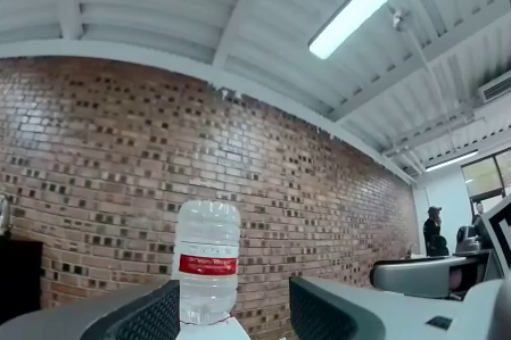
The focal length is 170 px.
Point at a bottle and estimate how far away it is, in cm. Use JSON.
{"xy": [209, 225], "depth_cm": 55.0}
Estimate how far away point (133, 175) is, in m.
0.917
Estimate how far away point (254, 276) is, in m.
1.095
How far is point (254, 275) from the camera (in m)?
1.097
